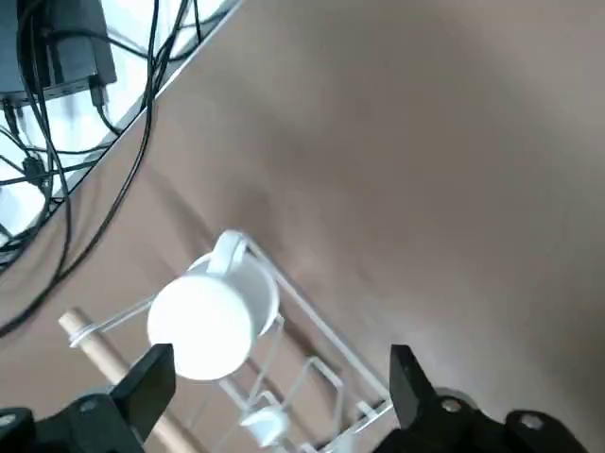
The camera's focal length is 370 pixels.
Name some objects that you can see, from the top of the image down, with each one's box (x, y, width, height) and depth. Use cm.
white mug: [147, 230, 132, 150], 21.8 cm
white wire rack: [69, 234, 323, 219], 40.0 cm

